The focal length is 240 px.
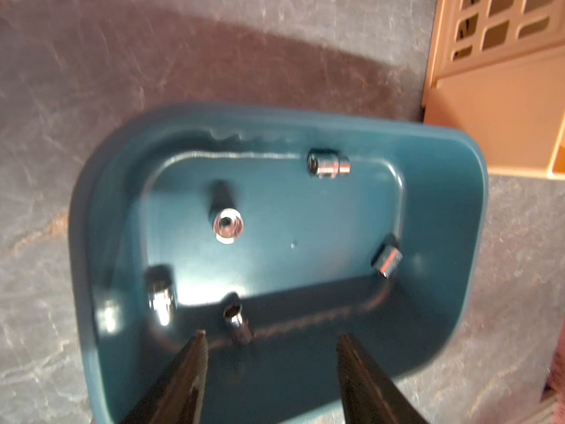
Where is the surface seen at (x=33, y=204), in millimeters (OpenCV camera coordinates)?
(-137, -4, 124)

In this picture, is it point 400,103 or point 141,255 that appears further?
point 400,103

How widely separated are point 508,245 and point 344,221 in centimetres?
28.2

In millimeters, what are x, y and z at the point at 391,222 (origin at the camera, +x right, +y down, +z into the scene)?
(102, 9, 230)

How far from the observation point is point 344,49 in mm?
182

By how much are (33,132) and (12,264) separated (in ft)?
0.228

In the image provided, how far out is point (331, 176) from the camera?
182 mm

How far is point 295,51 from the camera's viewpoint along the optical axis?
0.167 metres

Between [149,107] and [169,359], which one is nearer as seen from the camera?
[149,107]

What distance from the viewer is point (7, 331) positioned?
0.129 metres

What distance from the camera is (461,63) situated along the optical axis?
0.634ft

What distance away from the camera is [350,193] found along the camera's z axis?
205mm

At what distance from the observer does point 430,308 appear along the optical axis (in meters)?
0.209

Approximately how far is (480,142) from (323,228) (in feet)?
0.417

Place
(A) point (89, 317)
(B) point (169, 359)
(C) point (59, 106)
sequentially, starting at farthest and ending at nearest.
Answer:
(B) point (169, 359) → (C) point (59, 106) → (A) point (89, 317)

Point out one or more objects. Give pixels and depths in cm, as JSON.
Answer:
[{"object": "small socket", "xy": [238, 319], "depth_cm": 17.0}, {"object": "storage box", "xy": [467, 227], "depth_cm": 18.6}]

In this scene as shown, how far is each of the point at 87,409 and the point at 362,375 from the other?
19.3 centimetres

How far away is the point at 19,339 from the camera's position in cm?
13.2
